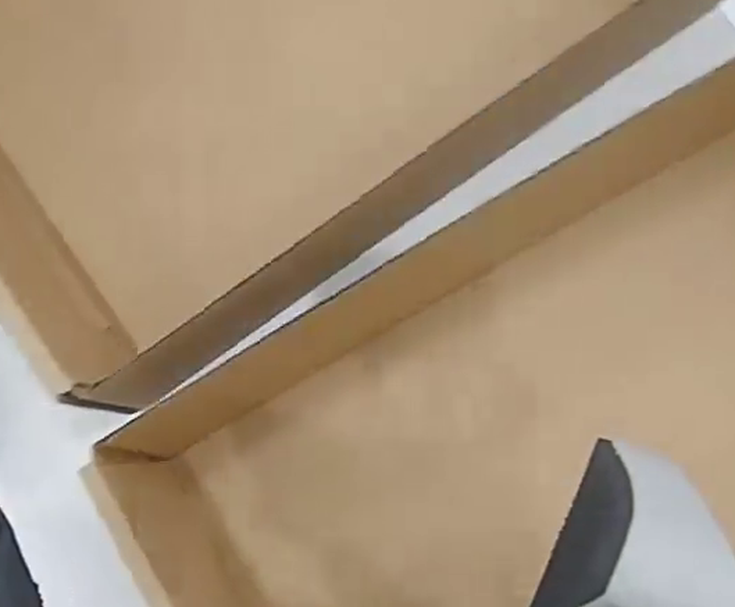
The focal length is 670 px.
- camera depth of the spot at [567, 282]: 27 centimetres
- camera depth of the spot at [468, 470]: 26 centimetres
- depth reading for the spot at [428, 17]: 29 centimetres
